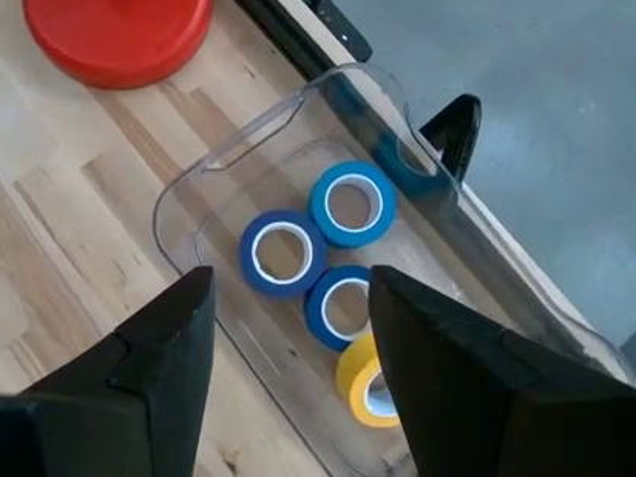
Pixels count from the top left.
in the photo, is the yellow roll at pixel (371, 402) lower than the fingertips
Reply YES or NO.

YES

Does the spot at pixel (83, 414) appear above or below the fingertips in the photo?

below

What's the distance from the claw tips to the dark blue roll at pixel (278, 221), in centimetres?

24.4

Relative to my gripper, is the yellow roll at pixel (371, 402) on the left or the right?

right

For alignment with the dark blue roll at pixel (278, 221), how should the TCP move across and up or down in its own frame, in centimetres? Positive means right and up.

0.8, -8.3

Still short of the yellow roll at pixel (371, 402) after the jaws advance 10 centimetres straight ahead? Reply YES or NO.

YES

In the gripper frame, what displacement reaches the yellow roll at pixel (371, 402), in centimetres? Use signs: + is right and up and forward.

6.7, -18.0, 16.0

